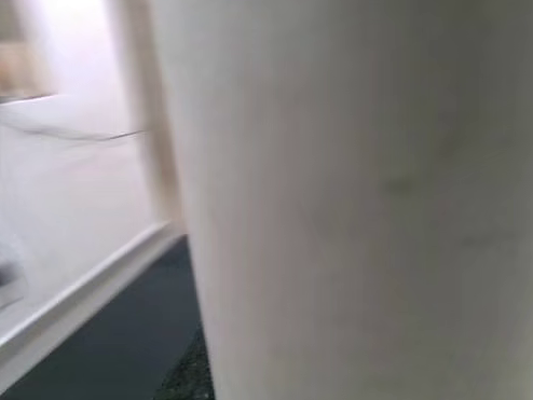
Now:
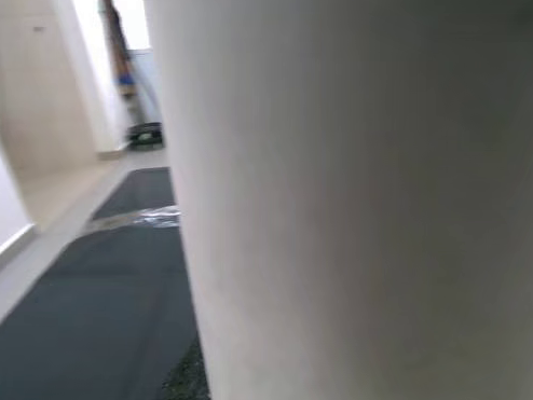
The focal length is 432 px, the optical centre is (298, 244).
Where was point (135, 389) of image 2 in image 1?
hidden
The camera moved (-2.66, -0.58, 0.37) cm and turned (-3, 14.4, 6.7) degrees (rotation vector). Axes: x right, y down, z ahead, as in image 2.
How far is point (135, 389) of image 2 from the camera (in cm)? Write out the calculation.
In image 1: hidden, so can't triangulate
Depth by eye ≈ 28.6 cm
